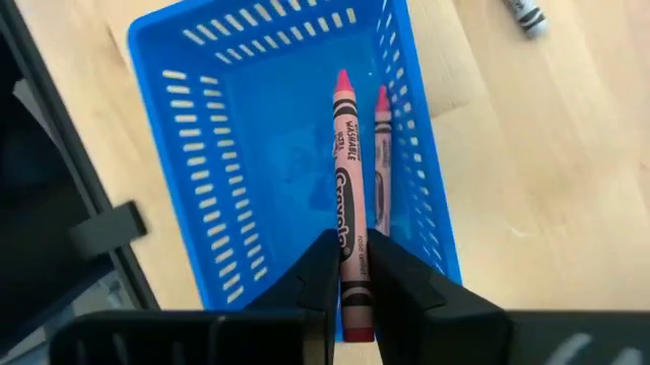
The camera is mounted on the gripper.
* **greater camera distance (the pinkish-red crayon at (345, 152), the blue tray at (235, 172)):** blue tray
* **pixel (559, 105) distance to camera (cm):** 15.6
* **pixel (180, 71) camera depth (cm):** 15.7
* **range to pixel (611, 154) (cm):** 15.5
* **pixel (353, 299) or pixel (47, 156) nearer camera:** pixel (353, 299)
